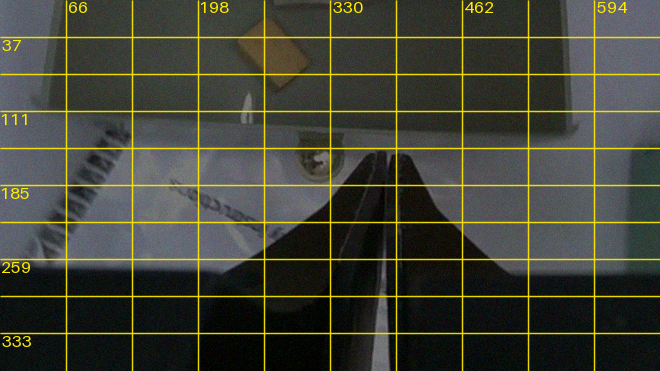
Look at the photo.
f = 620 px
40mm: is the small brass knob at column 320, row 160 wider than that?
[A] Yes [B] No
B
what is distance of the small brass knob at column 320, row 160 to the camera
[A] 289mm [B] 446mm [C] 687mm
A
